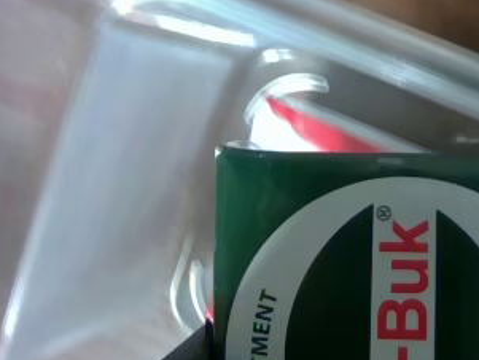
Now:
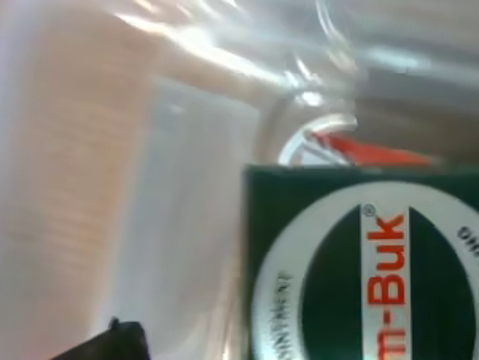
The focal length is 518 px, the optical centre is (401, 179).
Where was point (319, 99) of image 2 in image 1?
[288, 55]
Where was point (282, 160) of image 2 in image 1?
[246, 111]
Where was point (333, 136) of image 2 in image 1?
[297, 96]
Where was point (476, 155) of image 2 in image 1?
[439, 139]
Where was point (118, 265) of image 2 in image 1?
[79, 188]
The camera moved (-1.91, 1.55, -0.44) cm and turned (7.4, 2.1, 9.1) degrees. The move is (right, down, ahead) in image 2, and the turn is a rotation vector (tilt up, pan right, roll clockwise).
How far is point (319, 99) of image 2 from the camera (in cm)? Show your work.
Same point in image 1: (288, 55)
Lens distortion: small
With the camera's turn undone = (288, 55) rotated by (-7.4, -2.1, -9.1) degrees = (258, 143)
Shift in x = 258 - 319 = -61 px
Pixels from centre = 258 - 401 = -143 px
Depth = (focal length · move right - pixels from centre · move ahead) / shift = (518 · (-1.91) - (-143) · (-0.44)) / (-61) = (-989.38 - 62.92) / (-61) = -1052.3 / (-61) = 17.3 cm
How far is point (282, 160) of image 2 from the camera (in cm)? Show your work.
Same point in image 1: (246, 111)
Lens distortion: small
With the camera's turn undone = (246, 111) rotated by (-7.4, -2.1, -9.1) degrees = (222, 205)
Shift in x = 222 - 282 = -60 px
Pixels from centre = 222 - 401 = -179 px
Depth = (focal length · move right - pixels from centre · move ahead) / shift = (518 · (-1.91) - (-179) · (-0.44)) / (-60) = (-989.38 - 78.76) / (-60) = -1068.14 / (-60) = 17.8 cm
